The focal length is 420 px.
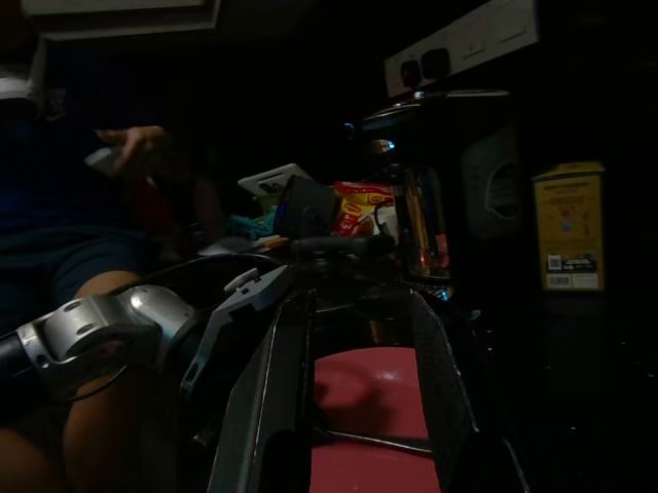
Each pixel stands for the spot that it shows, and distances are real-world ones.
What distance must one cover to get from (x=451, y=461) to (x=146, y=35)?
1.270 m

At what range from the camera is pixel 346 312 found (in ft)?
1.837

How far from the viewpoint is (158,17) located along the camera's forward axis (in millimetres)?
1052

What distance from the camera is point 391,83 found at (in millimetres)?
878

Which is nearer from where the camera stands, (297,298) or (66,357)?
(297,298)

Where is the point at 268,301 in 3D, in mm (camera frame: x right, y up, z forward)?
(-37, -42, 270)

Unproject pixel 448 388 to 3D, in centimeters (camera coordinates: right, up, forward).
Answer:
(2.3, -2.8, 7.6)

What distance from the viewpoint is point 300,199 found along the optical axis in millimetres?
862

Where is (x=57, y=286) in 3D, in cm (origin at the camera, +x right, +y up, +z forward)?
(-55.0, -10.3, 85.1)

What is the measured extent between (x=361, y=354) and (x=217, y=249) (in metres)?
0.754

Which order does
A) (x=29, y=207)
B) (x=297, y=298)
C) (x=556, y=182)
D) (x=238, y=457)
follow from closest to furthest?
(x=238, y=457) → (x=297, y=298) → (x=556, y=182) → (x=29, y=207)

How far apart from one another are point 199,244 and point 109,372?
931mm

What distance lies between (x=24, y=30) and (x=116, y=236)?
18.72 inches

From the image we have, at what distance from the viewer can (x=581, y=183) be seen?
446 millimetres

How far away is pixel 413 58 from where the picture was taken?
78.6cm

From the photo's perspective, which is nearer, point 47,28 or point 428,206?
point 428,206

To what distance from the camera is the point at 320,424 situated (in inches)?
13.11

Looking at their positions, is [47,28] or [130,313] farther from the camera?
[47,28]

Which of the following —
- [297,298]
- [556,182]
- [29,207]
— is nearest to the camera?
[297,298]

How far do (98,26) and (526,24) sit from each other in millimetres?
1003

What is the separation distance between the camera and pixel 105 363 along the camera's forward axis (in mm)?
298

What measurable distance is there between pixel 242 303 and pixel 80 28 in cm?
110.4

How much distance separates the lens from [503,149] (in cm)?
46.2
